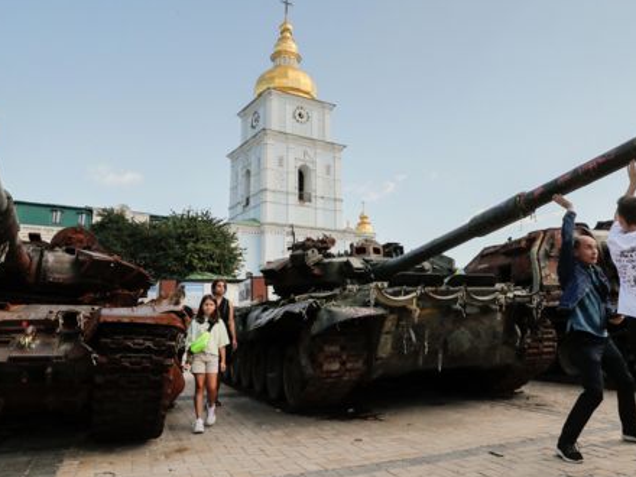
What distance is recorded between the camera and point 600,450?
488 cm

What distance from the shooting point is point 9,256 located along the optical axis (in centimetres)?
588

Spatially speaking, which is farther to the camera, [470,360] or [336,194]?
[336,194]

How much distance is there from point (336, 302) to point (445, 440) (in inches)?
73.6

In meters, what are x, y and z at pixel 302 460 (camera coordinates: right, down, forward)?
(-0.13, 1.92, 5.10)

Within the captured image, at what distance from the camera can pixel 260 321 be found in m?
7.68

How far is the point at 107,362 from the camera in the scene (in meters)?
4.91

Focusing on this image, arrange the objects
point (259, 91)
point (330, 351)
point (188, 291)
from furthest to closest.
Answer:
point (259, 91) → point (188, 291) → point (330, 351)

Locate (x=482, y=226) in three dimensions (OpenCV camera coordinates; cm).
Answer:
(179, -13, 632)

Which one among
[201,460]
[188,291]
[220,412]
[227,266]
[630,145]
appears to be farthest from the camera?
[227,266]

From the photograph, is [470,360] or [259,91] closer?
[470,360]

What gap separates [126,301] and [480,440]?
427 centimetres

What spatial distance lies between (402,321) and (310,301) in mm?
1072

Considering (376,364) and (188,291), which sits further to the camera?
(188,291)

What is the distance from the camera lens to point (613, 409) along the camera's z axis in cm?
703

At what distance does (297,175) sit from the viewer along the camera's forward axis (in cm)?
4961

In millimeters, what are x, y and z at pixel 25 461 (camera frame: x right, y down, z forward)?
(-2525, 1934, 5256)

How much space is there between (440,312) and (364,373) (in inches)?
44.6

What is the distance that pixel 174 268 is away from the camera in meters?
36.8

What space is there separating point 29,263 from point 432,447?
14.6 feet

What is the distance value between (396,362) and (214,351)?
6.97 feet

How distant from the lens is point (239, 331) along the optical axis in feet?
31.7

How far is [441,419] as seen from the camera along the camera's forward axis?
22.4ft
